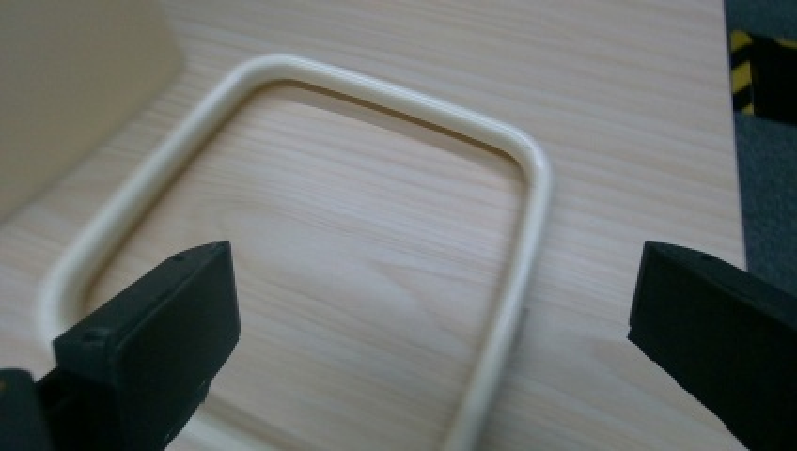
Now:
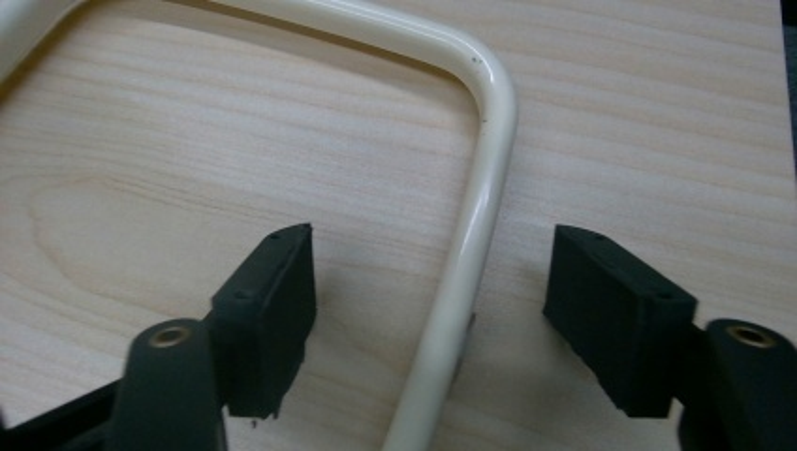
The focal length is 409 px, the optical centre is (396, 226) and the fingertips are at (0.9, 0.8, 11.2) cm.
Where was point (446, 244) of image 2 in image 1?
[504, 266]
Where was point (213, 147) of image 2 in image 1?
[342, 190]
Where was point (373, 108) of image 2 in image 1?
[452, 172]
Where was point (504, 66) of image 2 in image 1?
[545, 152]
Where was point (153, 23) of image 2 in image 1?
[299, 104]
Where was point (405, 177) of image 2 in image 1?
[474, 220]
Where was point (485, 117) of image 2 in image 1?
[534, 184]
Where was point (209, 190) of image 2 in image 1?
[341, 219]
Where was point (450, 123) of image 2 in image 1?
[505, 186]
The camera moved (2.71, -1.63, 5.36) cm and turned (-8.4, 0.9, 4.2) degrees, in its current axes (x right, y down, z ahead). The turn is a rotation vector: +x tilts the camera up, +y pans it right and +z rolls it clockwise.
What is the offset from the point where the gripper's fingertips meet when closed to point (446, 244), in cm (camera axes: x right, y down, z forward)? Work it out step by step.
In image 1: (504, 266)
Lens distortion: small
Without the rotation = (504, 266) rotated by (8.4, -0.9, -4.2) degrees = (497, 198)
Disparity in x = 497 - 446 = 51 px
Pixels from centre = 497 - 396 = 101 px
Depth = (focal length * move right - pixels from centre * move ahead) / disparity = (409 * 2.71 - 101 * 5.36) / 51 = (1108.39 - 541.36) / 51 = 567.03 / 51 = 11.1 cm
Right of the camera = (x - centre x) * depth / focal length = (446 - 396) * 11.1 / 409 = 1.4 cm
Down from the camera = (y - centre y) * depth / focal length = (244 - 226) * 11.1 / 409 = 0.5 cm
Offset = (right, down, depth) - fingertips = (1.4, 0.5, 11.1) - (0.9, 0.8, 11.2) = (0.5, -0.3, -0.1) cm
Is that point where the fingertips would close? yes
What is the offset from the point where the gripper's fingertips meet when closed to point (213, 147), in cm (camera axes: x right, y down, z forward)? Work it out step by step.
In image 1: (342, 190)
Lens distortion: small
Without the rotation = (342, 190) rotated by (8.4, -0.9, -4.2) degrees = (329, 133)
Disparity in x = 329 - 213 = 116 px
Pixels from centre = 329 - 396 = -67 px
Depth = (focal length * move right - pixels from centre * move ahead) / disparity = (409 * 2.71 - (-67) * 5.36) / 116 = (1108.39 - (-359.12)) / 116 = 1467.51 / 116 = 12.7 cm
Right of the camera = (x - centre x) * depth / focal length = (213 - 396) * 12.7 / 409 = -5.7 cm
Down from the camera = (y - centre y) * depth / focal length = (147 - 226) * 12.7 / 409 = -2.5 cm
Offset = (right, down, depth) - fingertips = (-5.7, -2.5, 12.7) - (0.9, 0.8, 11.2) = (-6.6, -3.3, 1.5) cm
Is that point where the fingertips would close? no
